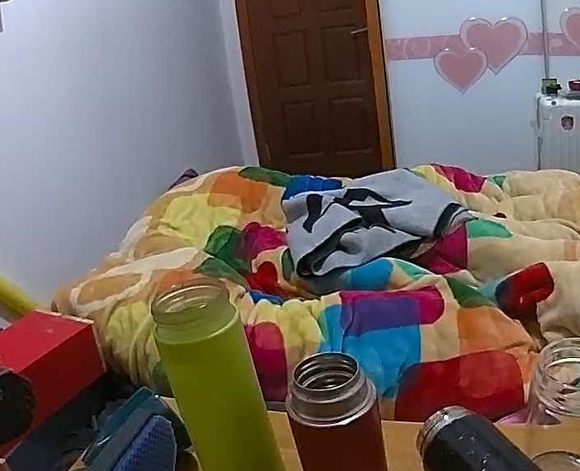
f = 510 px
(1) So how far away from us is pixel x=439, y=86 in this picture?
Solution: 2.120 m
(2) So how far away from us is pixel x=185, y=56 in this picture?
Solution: 2.545 m
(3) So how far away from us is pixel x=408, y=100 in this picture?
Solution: 2.190 m
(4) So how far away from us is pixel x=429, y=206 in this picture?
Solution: 0.938 m
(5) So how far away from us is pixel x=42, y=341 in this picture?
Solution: 0.707 m
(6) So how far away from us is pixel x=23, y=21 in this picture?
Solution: 1.518 m
